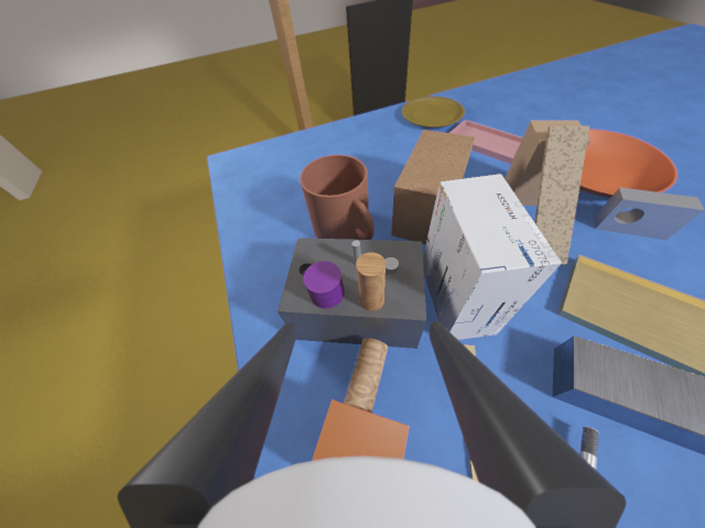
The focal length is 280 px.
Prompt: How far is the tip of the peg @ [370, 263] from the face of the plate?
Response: 6.2cm

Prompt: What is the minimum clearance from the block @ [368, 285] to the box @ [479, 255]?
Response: 1.4cm

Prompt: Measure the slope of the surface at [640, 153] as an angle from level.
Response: 45°

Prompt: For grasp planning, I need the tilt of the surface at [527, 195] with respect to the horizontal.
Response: 90°

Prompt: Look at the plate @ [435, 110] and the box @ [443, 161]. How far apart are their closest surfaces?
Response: 16.1cm

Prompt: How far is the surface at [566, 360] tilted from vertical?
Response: 0°

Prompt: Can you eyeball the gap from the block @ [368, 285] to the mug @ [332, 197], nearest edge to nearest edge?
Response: 3.3cm

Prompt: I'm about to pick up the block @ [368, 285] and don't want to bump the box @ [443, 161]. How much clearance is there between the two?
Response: 6.2cm

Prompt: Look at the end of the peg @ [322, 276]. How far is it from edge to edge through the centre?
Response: 3.6cm

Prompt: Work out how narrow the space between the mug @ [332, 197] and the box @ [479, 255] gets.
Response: 6.9cm

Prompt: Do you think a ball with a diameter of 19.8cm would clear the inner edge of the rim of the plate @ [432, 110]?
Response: no

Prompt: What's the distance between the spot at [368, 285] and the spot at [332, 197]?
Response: 15.4cm

